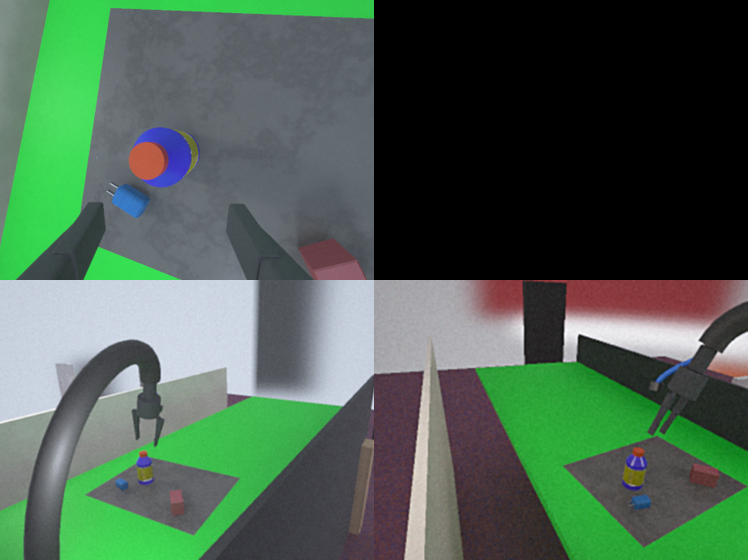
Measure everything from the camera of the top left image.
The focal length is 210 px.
The depth of the surface at (265,63) is 259 millimeters.
Compared with the bottle at (158,158), the plug at (129,199) is farther from the lens by 97 millimeters.
The plug at (129,199) lies at a distance from the bottle at (158,158) of about 128 millimeters.
The picture puts the surface at (366,92) at a depth of 243 millimeters.
Looking at the surface at (364,115) and the surface at (54,169), the camera sits closer to the surface at (364,115).
Between the surface at (325,264) and the surface at (119,210), the one closer to the camera is the surface at (325,264).
